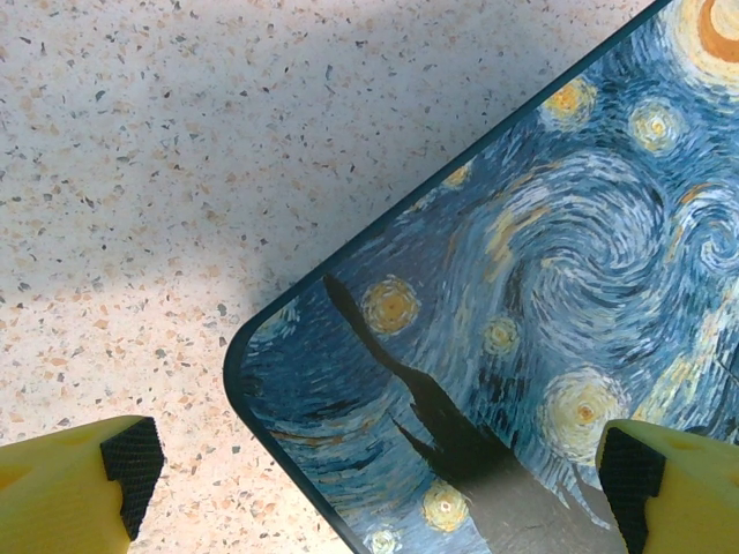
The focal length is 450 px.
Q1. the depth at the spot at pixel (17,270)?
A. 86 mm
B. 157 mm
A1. B

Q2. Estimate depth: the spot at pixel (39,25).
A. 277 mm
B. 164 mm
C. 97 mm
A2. B

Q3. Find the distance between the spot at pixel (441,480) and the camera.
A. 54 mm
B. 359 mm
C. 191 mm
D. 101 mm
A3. D

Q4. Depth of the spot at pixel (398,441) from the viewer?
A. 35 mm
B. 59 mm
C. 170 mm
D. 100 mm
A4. D

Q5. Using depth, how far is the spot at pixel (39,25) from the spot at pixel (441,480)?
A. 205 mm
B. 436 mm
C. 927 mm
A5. A

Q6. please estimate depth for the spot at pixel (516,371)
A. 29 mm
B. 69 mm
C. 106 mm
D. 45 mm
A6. C

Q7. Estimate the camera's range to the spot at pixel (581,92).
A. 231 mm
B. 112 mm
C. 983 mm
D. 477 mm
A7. B

